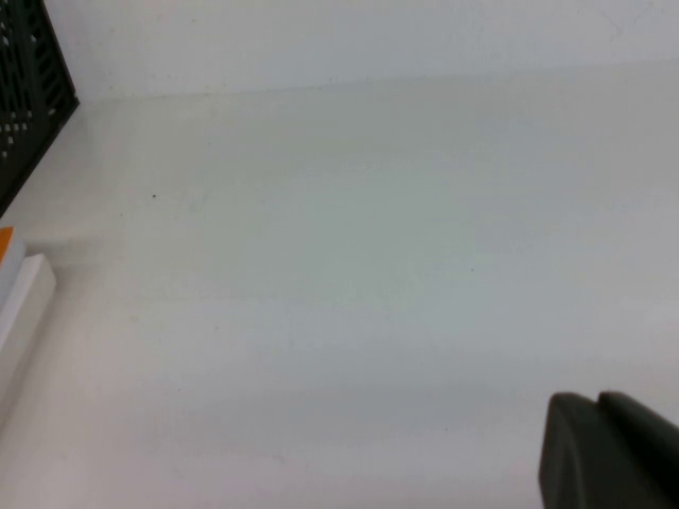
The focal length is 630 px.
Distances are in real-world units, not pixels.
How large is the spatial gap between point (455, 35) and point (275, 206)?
0.829 ft

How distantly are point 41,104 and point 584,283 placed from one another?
442 mm

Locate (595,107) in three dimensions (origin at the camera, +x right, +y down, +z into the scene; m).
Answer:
(0.208, -0.131, 0.513)

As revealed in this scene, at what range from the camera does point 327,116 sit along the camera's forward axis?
539 millimetres

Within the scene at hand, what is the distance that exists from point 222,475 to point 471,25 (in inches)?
17.54

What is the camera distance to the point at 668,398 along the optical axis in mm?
292

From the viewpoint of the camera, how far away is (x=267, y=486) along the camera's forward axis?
27.2cm

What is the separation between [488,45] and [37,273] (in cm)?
42.2

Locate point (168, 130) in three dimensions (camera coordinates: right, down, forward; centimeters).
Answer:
(-14.0, -11.8, 53.9)

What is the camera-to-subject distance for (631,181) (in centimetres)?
42.8

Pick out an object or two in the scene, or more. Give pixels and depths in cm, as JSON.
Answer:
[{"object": "stand", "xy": [27, 97], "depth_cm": 50.7}, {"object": "book", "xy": [16, 285], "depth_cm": 33.3}]

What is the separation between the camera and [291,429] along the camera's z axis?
0.293m

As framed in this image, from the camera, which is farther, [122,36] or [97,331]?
[122,36]

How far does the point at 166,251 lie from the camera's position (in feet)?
1.333

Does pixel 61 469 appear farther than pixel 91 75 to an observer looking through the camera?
No

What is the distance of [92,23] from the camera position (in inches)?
21.82

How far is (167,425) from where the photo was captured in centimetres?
30.0

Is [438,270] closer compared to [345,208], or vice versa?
[438,270]
